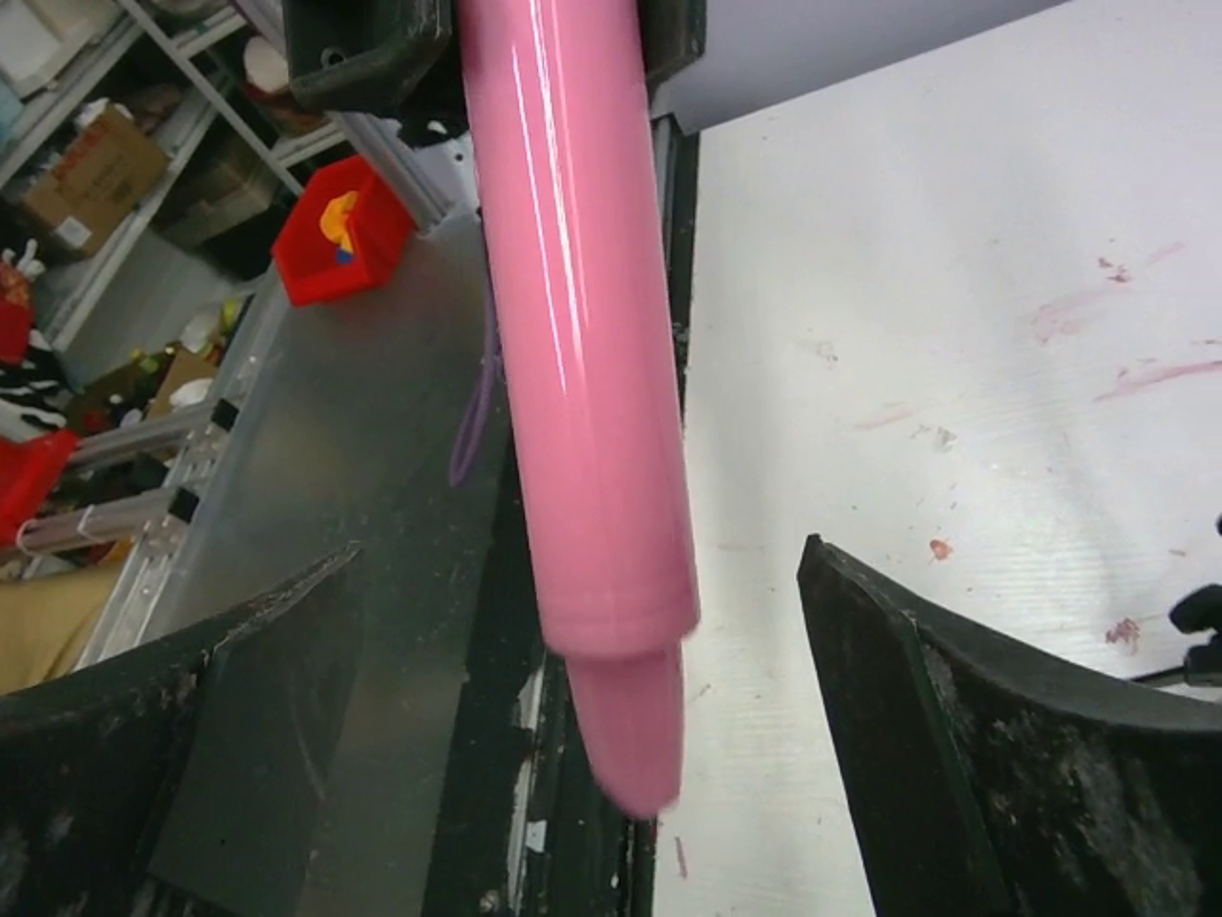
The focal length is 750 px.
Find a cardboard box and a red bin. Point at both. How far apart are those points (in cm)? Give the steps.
Cardboard box: pixel (111, 163), depth ≈ 200.5 cm
Red bin: pixel (316, 276), depth ≈ 83.9 cm
Offset in the image plane ≈ 119.1 cm
Depth offset = 200.5 − 83.9 = 116.6 cm
Distance = √(offset in the image plane² + depth offset²) = √(119.1² + 116.6²) = 166.7 cm
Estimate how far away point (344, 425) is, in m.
0.731
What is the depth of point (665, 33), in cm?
13.8
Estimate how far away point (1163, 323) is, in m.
0.427
